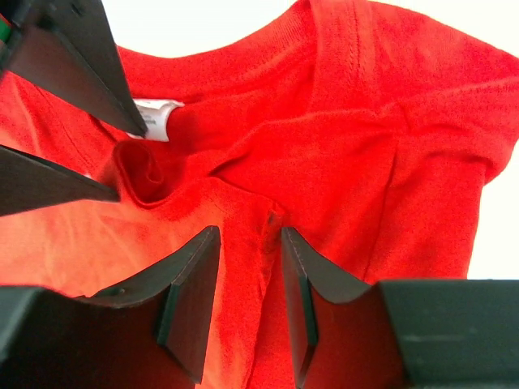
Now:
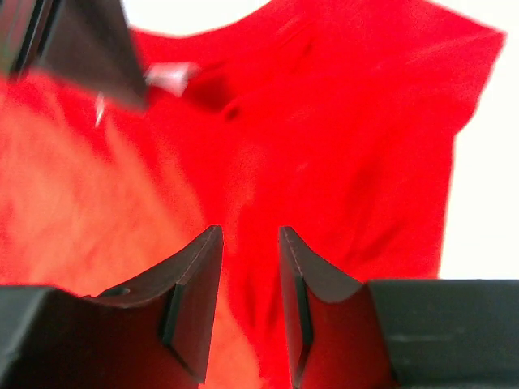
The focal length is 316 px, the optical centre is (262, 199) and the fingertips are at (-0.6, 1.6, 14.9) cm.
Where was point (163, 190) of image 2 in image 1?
[141, 232]
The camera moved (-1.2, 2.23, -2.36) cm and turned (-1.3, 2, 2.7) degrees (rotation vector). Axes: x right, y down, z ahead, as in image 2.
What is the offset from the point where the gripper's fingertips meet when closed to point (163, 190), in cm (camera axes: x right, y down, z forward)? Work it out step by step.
Same point in image 1: (141, 232)
Lens distortion: small
Without the rotation = (141, 232) rotated by (1.3, -2, -2.7) degrees = (130, 231)
Disparity in y = 231 - 190 = 41 px
Pixels from centre = 231 - 199 = 32 px
Depth = (focal length * move down - pixels from centre * move ahead) / disparity = (316 * 2.23 - 32 * (-2.36)) / 41 = (704.68 - (-75.52)) / 41 = 780.2 / 41 = 19.0 cm
Right of the camera = (x - centre x) * depth / focal length = (163 - 262) * 19.0 / 316 = -6.0 cm
Down from the camera = (y - centre y) * depth / focal length = (190 - 199) * 19.0 / 316 = -0.5 cm
From the fingertips = (right, down, depth) - fingertips = (-6.0, -0.5, 19.0) - (-0.6, 1.6, 14.9) = (-5.4, -2.1, 4.1) cm
Between the fingers? no
